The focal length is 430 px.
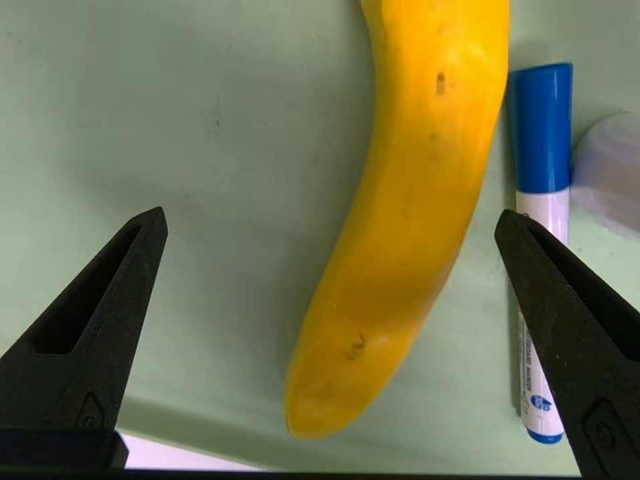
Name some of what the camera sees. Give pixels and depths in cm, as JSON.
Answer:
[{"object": "marker pen", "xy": [539, 199], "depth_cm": 14.2}]

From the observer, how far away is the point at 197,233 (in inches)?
5.96

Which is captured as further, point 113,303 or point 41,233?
point 41,233

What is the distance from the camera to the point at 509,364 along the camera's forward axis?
180mm

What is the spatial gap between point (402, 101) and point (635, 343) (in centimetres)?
7.1

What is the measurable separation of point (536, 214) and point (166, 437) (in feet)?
0.531

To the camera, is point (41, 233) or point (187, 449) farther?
point (187, 449)

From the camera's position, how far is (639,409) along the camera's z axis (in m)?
0.069

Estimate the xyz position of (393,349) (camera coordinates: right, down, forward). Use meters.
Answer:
(0.022, 0.033, 0.132)

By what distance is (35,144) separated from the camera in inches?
5.39

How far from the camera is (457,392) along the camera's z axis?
0.598 ft

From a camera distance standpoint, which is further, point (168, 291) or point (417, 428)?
point (417, 428)

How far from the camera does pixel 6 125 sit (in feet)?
0.441

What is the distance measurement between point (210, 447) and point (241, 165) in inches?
4.59

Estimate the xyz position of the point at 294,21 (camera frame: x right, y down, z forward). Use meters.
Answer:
(-0.008, -0.067, 0.132)

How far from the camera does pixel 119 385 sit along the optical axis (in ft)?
0.280

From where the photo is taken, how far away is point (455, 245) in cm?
12.3

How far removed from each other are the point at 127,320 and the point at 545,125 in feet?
0.419
